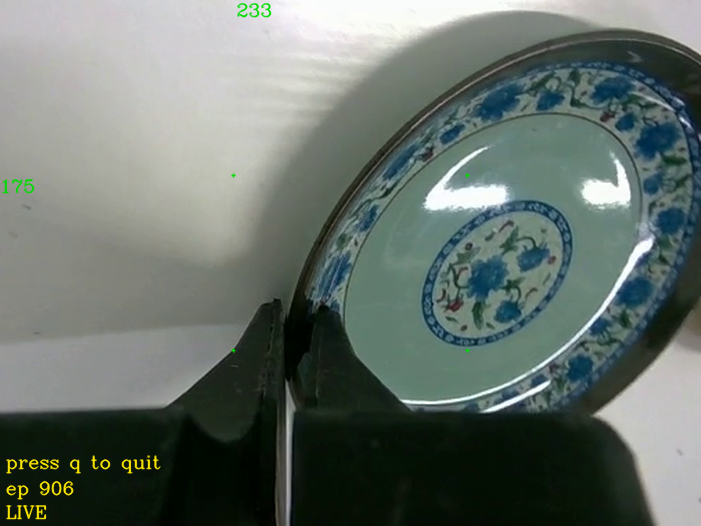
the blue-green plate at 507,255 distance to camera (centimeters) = 17
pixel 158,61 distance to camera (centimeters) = 11
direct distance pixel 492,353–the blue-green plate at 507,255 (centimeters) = 4
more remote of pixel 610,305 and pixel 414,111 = pixel 610,305
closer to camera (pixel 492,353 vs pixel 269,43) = pixel 269,43
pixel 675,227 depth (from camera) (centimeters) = 19
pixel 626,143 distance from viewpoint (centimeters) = 16
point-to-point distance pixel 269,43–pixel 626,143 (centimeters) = 11
